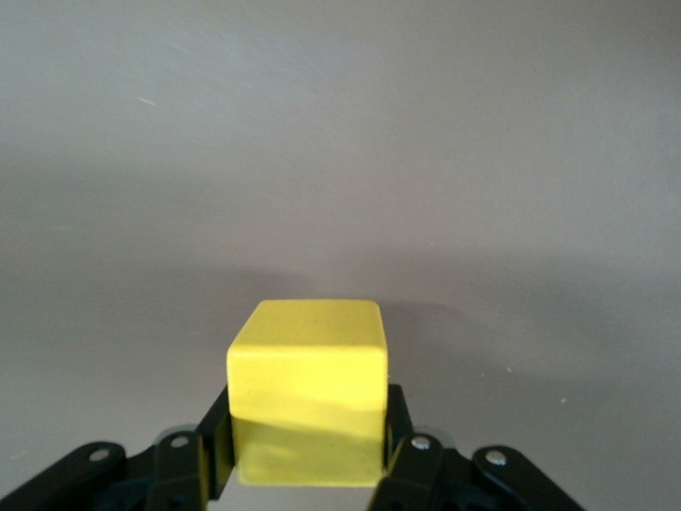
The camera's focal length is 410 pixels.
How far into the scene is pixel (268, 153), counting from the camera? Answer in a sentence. The camera sees pixel (268, 153) at a depth of 22.7 cm.
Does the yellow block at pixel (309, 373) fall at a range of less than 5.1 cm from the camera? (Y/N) N
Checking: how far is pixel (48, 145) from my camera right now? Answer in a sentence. The estimated depth of pixel (48, 145) from the camera is 23.9 cm.
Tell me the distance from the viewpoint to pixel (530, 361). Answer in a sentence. Pixel (530, 361) has a depth from the camera of 23.6 cm.
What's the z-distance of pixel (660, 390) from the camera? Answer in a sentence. The camera depth at pixel (660, 390) is 23.2 cm.
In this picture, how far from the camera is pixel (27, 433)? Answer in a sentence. From the look of it, pixel (27, 433) is 28.5 cm from the camera.
